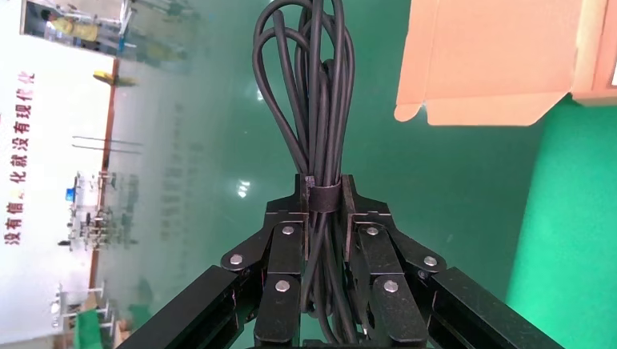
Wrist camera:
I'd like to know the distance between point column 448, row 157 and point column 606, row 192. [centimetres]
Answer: 19.0
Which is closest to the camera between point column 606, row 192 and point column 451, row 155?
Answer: point column 606, row 192
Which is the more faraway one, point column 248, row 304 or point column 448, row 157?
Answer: point column 448, row 157
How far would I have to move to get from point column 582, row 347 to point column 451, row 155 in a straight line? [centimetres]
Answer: 27.5
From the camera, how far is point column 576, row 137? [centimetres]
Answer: 40.0
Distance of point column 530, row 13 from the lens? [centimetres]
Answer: 40.8
